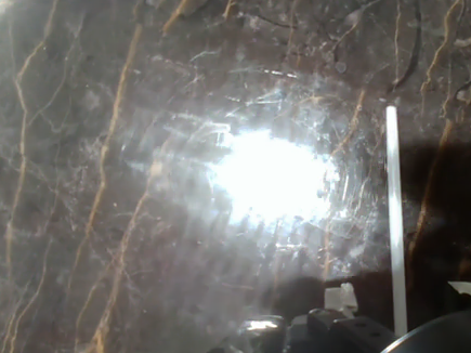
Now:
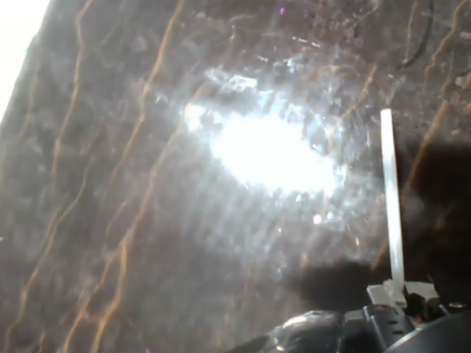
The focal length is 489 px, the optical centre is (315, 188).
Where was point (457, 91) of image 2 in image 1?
[461, 107]
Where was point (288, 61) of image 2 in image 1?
[263, 98]
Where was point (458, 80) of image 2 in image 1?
[460, 95]
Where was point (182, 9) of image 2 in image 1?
[135, 54]
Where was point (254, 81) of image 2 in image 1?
[227, 126]
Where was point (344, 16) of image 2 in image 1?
[321, 39]
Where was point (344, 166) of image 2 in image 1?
[344, 210]
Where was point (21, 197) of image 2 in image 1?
out of view
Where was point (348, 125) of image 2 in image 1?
[340, 162]
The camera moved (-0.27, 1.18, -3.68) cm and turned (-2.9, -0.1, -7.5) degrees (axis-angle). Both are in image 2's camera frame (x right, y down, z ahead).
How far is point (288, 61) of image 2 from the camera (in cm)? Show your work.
Match in image 1: (263, 98)
Lens distortion: small
With the camera's turn undone = (263, 98) rotated by (2.9, 0.1, 7.5) degrees = (277, 66)
Parallax in x = 277 - 288 = -11 px
Pixels from centre = 277 - 315 = -38 px
Depth = (focal length × move right - pixels from centre × move ahead) / parallax = (489 × (-0.27) - (-38) × (-3.68)) / (-11) = (-132.03 - 139.84) / (-11) = -271.87 / (-11) = 24.7 cm
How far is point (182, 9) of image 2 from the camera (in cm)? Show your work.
Match in image 1: (135, 54)
Lens distortion: small
With the camera's turn undone = (135, 54) rotated by (2.9, 0.1, 7.5) degrees = (154, 4)
Parallax in x = 154 - 182 = -28 px
Pixels from centre = 154 - 315 = -161 px
Depth = (focal length × move right - pixels from centre × move ahead) / parallax = (489 × (-0.27) - (-161) × (-3.68)) / (-28) = (-132.03 - 592.48) / (-28) = -724.51 / (-28) = 25.9 cm
